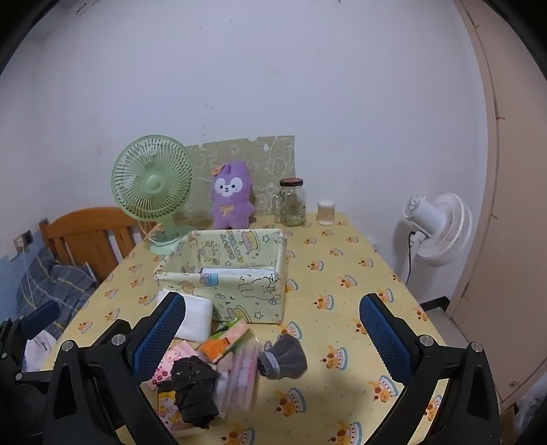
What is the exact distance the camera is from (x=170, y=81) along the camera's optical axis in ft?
1.786

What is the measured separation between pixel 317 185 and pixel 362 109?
1.129 feet

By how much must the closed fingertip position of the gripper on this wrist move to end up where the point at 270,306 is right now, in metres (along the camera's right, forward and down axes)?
(-0.004, 0.165, 0.068)

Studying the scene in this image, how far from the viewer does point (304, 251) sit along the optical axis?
20.36 inches

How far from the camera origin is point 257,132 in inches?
25.63

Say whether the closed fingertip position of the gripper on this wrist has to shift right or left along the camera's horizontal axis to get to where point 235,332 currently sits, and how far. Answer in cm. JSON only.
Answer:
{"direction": "left", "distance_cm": 4.8}

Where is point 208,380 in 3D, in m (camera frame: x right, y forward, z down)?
(-0.069, 0.179, 0.157)

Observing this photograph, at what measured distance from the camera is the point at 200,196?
73.5cm

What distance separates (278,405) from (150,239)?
632 millimetres

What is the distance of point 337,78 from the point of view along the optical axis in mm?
567

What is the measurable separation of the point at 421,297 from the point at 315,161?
41.44 inches

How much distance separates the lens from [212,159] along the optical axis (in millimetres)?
682

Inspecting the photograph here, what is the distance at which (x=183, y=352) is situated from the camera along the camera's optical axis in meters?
0.255

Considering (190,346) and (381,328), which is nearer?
(381,328)

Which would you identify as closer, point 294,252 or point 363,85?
point 294,252

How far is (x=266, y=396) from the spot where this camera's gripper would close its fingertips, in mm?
175

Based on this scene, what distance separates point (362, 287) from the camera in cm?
37.2

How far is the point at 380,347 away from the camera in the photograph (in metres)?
0.078

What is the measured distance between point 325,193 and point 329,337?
1.854 ft

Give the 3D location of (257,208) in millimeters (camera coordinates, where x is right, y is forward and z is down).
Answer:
(-52, 762, -93)

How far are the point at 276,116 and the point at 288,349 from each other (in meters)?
0.666

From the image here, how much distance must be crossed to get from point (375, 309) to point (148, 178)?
0.497m

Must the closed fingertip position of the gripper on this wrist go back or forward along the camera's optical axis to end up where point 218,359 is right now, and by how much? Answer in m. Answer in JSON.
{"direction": "forward", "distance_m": 0.094}

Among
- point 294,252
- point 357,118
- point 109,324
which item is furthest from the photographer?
point 357,118

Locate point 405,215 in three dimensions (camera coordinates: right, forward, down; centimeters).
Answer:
(48.0, 64.4, -6.8)

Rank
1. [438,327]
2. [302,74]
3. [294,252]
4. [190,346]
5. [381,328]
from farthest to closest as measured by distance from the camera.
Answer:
[438,327]
[302,74]
[294,252]
[190,346]
[381,328]

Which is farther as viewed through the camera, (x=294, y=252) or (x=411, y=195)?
(x=411, y=195)
